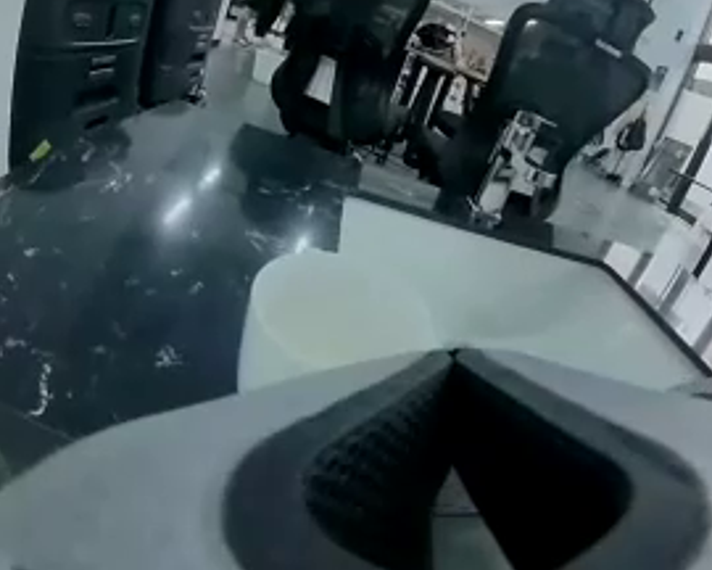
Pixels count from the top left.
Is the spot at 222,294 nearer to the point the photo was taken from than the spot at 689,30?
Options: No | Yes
Yes
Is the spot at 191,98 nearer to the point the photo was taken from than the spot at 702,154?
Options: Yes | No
Yes
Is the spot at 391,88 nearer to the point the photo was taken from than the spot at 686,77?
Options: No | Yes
Yes
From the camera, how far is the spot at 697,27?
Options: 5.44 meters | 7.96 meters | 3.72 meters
3.72 meters
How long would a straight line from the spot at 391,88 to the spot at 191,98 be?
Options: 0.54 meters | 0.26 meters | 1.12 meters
1.12 meters
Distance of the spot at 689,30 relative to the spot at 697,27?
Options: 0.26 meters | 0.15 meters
0.15 meters
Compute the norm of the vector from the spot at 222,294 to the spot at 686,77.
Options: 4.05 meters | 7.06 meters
7.06 meters
